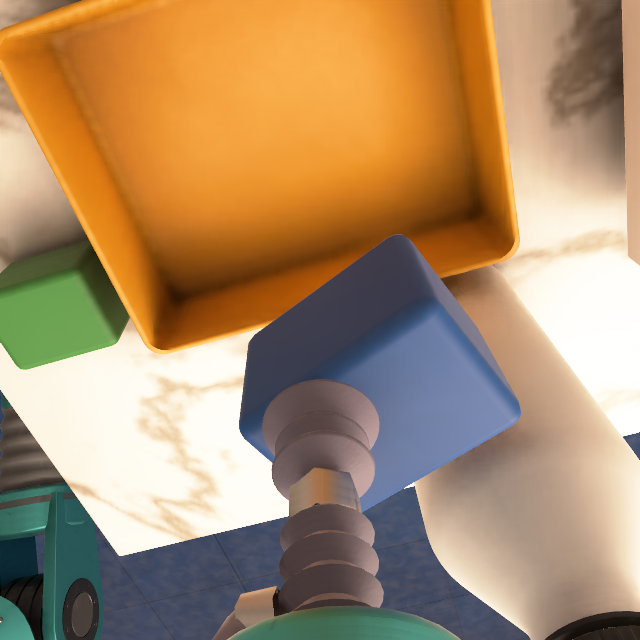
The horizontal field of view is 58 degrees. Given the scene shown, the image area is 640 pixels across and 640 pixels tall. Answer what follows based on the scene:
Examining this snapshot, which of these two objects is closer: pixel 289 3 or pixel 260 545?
pixel 289 3

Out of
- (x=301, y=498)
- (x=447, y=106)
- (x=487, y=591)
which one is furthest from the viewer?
(x=447, y=106)

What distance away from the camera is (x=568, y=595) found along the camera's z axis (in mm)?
143

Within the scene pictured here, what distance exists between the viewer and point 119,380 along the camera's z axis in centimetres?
31.1

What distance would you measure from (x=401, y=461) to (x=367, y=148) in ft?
0.54

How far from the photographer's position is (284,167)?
25.5 cm

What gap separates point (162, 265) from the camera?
27.5 centimetres

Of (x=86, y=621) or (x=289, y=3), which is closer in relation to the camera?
(x=289, y=3)

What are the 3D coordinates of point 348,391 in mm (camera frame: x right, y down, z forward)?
(6, 15, 117)

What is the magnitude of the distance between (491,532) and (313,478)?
8.2 centimetres

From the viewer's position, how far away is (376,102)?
243mm

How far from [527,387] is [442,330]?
84 millimetres

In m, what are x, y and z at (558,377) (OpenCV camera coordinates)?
(0.079, 0.019, 0.190)

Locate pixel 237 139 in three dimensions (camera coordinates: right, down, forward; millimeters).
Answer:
(-36, -78, 248)

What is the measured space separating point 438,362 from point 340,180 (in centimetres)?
16.1

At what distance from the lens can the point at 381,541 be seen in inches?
65.95

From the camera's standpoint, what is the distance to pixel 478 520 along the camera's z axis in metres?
0.16

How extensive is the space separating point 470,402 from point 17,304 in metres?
0.20

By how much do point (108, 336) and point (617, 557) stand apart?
0.21 metres

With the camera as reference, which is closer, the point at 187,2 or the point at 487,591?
the point at 487,591

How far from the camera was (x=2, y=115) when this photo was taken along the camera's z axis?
0.796ft

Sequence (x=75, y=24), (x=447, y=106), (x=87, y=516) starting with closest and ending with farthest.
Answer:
(x=75, y=24) < (x=447, y=106) < (x=87, y=516)

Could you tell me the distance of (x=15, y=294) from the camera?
0.24m
